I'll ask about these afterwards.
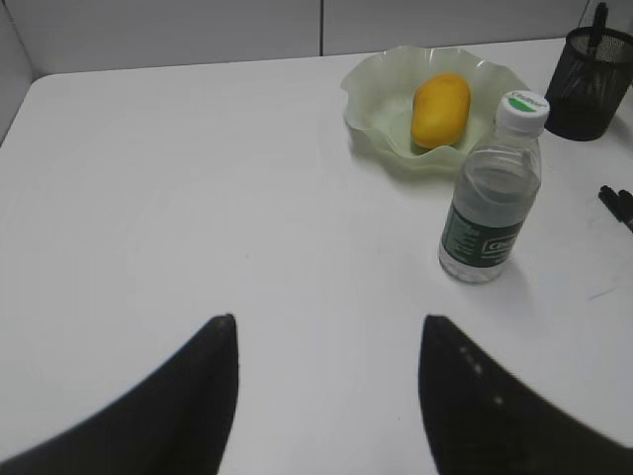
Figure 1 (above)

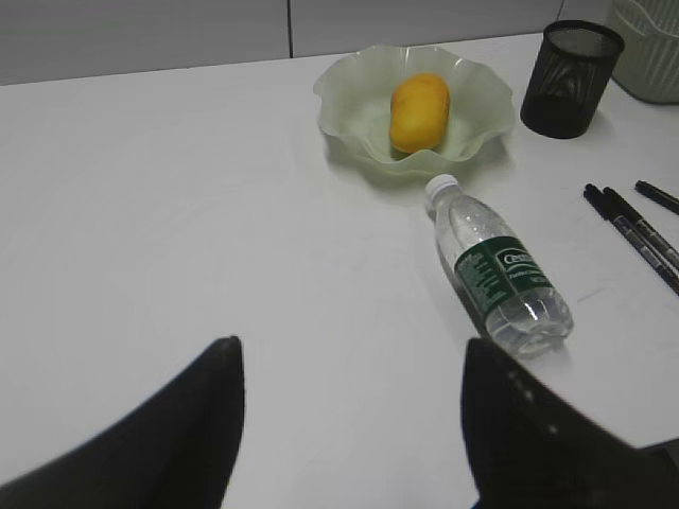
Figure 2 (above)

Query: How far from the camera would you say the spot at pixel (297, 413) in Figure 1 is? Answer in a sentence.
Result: The depth is 0.351 m.
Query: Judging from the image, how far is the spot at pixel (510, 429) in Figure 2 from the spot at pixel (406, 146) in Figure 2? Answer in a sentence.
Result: They're about 0.464 m apart.
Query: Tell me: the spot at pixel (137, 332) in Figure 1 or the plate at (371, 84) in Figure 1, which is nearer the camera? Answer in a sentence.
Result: I'd say the spot at pixel (137, 332) in Figure 1.
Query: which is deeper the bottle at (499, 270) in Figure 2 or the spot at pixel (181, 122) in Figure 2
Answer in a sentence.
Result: My answer is the spot at pixel (181, 122) in Figure 2.
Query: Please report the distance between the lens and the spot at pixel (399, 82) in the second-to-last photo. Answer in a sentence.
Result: Its depth is about 0.614 m.
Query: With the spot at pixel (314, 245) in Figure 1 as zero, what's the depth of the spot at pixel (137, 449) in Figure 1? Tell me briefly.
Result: Looks like -0.392 m.
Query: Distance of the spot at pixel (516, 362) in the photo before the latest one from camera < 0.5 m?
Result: yes
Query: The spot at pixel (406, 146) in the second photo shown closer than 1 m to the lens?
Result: yes
